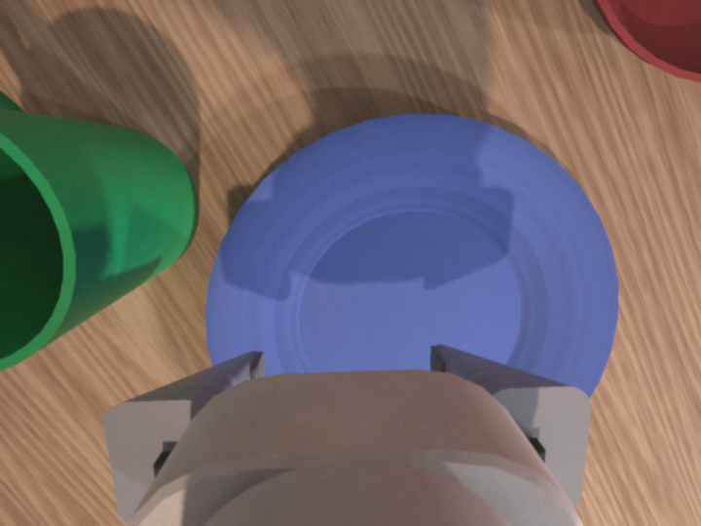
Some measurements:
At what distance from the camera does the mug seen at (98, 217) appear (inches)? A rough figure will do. The mug seen at (98, 217) has a depth from the camera of 5 in.
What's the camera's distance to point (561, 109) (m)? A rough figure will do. From the viewpoint of this photo, point (561, 109) is 0.20 m away.
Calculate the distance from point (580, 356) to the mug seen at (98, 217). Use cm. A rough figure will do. The real-world distance between point (580, 356) and the mug seen at (98, 217) is approximately 22 cm.
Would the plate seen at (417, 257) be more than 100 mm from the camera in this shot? yes
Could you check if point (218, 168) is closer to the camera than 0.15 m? no
